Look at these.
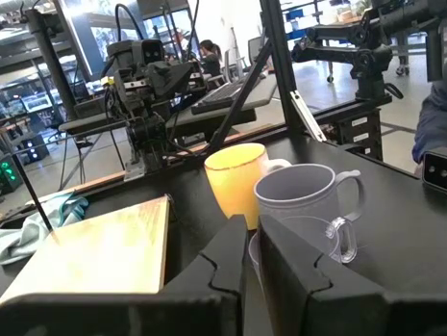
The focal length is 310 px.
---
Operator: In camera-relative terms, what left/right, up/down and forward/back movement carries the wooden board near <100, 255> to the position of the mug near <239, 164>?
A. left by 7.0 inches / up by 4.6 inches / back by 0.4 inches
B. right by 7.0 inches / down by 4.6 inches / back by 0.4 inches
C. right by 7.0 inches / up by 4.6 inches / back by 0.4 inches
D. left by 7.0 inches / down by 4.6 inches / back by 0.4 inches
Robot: C
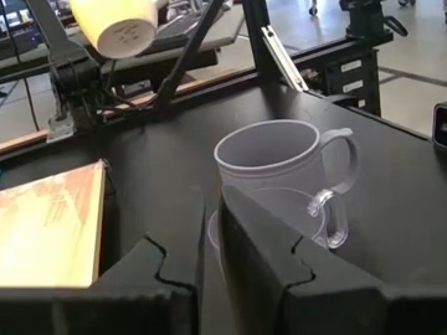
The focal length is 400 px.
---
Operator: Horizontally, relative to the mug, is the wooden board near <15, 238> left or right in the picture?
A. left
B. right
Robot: A
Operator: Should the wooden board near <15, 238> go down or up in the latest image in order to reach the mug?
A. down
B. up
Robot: B
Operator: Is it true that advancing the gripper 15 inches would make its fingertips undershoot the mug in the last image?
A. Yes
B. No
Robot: B
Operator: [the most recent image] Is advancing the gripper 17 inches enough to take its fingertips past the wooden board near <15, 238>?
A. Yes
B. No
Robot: A
